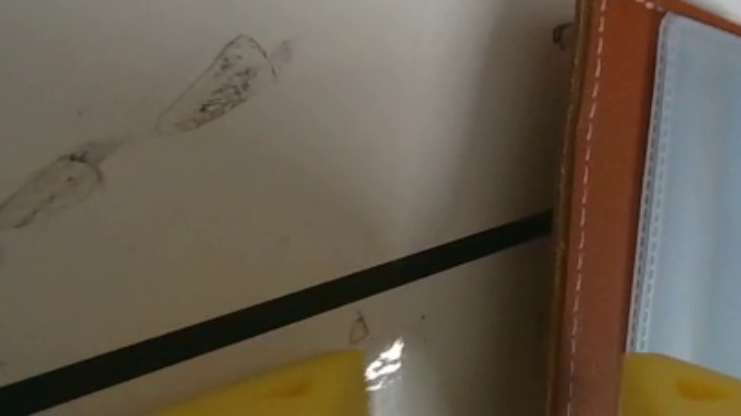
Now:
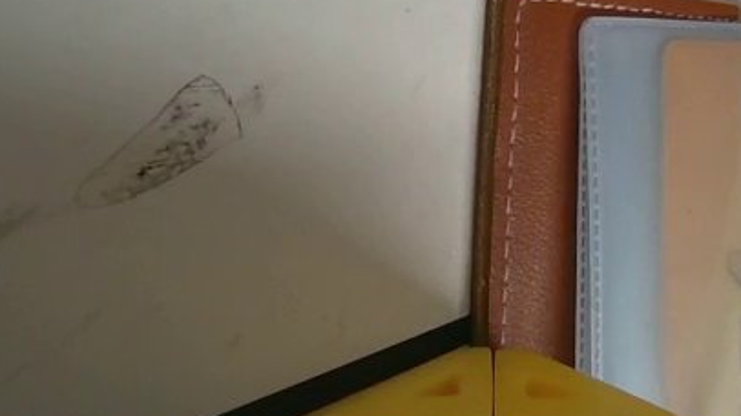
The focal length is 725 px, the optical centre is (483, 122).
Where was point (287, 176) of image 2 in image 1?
[315, 111]
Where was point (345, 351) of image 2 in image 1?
[378, 254]
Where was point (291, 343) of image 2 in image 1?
[331, 245]
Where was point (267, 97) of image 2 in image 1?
[293, 50]
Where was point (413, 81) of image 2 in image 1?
[415, 34]
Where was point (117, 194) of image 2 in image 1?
[186, 124]
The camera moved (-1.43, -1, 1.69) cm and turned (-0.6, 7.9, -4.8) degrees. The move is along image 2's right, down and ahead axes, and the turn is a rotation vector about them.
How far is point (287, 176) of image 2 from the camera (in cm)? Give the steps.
In image 1: (315, 111)
Lens distortion: small
Corrected for the turn = (315, 111) rotated by (0.6, -7.9, 4.8) degrees = (207, 84)
Parallax in y = 84 - 176 = -92 px
Pixels from centre = 84 - 122 = -38 px
Depth = (focal length · move down - pixels from centre · move ahead) / parallax = (725 · (-1) - (-38) · 1.69) / (-92) = (-725 - (-64.22)) / (-92) = -660.78 / (-92) = 7.2 cm
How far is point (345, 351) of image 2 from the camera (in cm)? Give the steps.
In image 1: (378, 254)
Lens distortion: small
Corrected for the turn = (378, 254) rotated by (0.6, -7.9, 4.8) degrees = (263, 236)
Parallax in y = 236 - 351 = -115 px
Pixels from centre = 236 - 122 = 114 px
Depth = (focal length · move down - pixels from centre · move ahead) / parallax = (725 · (-1) - 114 · 1.69) / (-115) = (-725 - 192.66) / (-115) = -917.66 / (-115) = 8.0 cm
